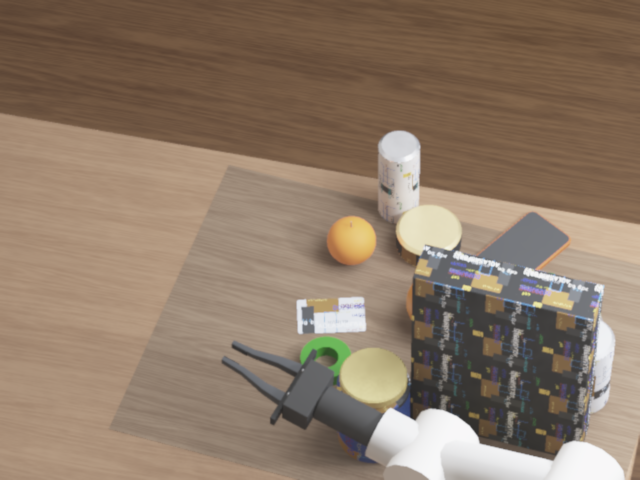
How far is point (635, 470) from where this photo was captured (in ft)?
13.75

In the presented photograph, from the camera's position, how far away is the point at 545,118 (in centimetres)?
464.3

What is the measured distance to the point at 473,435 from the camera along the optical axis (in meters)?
3.10

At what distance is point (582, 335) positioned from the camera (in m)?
3.12

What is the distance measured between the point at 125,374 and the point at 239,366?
31.2cm

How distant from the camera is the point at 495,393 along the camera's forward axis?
3257 mm

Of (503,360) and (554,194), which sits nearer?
(503,360)

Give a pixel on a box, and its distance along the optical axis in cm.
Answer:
(504,348), 318.1 cm

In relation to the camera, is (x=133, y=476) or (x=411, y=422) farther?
(x=133, y=476)

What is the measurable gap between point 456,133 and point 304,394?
157.9 cm

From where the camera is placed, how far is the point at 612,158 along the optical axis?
4.58 metres

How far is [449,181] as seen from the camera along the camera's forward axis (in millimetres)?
4559

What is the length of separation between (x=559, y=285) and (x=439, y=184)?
144.5 cm

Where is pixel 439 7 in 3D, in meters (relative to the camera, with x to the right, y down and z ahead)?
(0.213, -0.414, 4.809)

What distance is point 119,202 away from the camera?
3582 millimetres

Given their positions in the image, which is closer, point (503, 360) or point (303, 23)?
point (503, 360)

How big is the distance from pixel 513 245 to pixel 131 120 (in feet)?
4.25

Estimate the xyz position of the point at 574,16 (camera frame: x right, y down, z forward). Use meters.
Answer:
(0.452, -0.397, 4.791)
